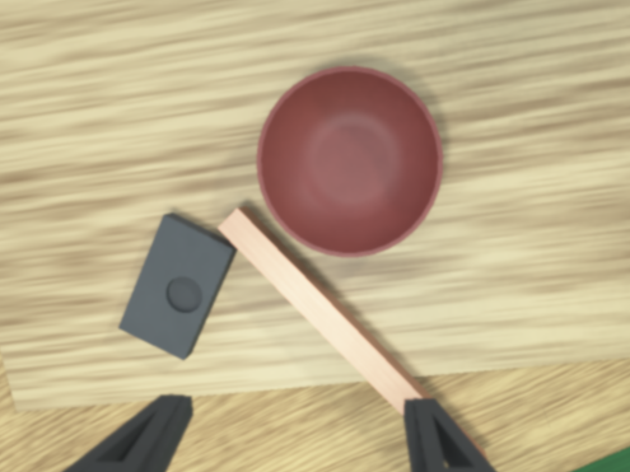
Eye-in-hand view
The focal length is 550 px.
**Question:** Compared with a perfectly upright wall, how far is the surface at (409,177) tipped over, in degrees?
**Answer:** About 50 degrees

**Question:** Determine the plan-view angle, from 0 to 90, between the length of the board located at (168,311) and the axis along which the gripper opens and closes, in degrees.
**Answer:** About 65 degrees

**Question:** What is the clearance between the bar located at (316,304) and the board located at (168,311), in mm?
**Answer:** About 4 mm

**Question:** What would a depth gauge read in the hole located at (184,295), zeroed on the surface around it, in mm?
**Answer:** About 5 mm

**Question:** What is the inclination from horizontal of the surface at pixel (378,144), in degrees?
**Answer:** About 0 degrees

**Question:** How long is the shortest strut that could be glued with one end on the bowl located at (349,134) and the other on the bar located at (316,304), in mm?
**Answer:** About 17 mm

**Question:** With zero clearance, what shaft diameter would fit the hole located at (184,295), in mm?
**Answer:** About 26 mm

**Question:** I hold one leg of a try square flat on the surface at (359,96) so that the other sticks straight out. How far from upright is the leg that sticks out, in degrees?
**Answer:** About 46 degrees

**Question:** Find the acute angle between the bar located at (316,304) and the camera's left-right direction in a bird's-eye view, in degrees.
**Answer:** About 45 degrees

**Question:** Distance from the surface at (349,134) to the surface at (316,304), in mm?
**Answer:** About 113 mm

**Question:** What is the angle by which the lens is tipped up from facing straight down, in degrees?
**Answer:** About 11 degrees

